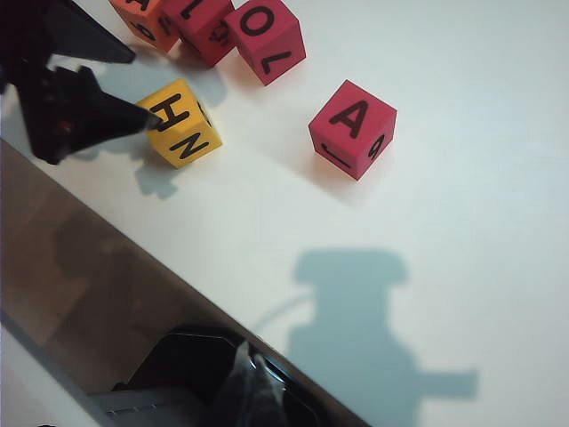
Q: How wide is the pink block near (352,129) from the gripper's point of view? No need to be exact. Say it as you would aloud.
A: six centimetres
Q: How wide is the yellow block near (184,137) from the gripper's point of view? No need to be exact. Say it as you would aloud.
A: five centimetres
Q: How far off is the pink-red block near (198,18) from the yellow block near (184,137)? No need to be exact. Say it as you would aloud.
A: eleven centimetres
